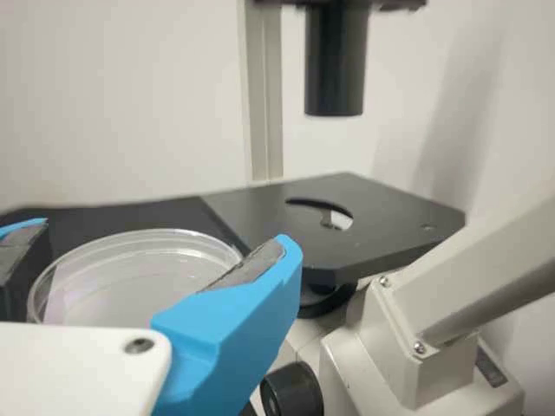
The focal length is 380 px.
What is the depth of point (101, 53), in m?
0.90
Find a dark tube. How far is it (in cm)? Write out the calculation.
Pixel: (336, 23)
Endpoints: (306, 57), (365, 58)
Apparent size = √((365 - 306)² + (58 - 57)²) = 59 px
Actual size ≈ 4.3 cm
Distance = focal length · actual size / apparent size = 380 · 4.3 / 59 = 27.7 cm
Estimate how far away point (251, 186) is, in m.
0.41
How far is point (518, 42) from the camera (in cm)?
32.9
